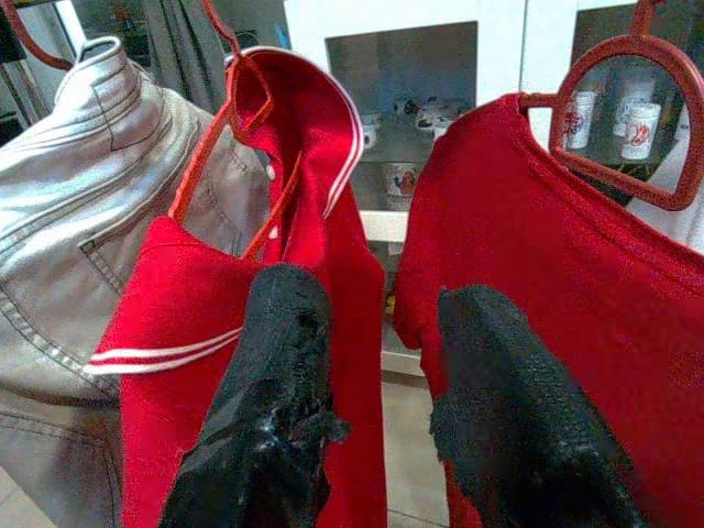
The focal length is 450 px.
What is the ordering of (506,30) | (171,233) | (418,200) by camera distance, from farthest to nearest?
(506,30)
(418,200)
(171,233)

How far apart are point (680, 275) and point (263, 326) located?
0.18m

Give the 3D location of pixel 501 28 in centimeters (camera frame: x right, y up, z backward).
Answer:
(20.7, 33.0, -62.7)

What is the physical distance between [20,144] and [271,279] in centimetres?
24.7

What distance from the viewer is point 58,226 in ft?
0.87

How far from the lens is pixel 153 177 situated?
0.32m

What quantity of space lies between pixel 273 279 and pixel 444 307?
36mm

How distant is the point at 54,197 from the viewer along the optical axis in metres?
0.26

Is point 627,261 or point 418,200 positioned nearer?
point 627,261

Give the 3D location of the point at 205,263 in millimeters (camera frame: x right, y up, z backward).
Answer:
(-62, -1, -182)

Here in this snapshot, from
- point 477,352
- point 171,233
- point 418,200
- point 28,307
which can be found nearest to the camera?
point 477,352

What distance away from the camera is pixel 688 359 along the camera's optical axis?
184mm

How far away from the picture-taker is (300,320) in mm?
78

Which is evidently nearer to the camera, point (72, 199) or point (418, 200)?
point (72, 199)

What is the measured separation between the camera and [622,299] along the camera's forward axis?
0.675 feet

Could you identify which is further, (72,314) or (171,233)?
(72,314)

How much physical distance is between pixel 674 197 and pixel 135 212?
1.003ft

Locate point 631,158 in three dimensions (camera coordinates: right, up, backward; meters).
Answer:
(0.449, 0.164, -0.716)

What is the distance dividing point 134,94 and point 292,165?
4.46 inches

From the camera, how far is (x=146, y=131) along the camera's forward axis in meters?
0.31

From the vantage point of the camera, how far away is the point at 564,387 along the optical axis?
6.7 cm

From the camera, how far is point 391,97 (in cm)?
85.9
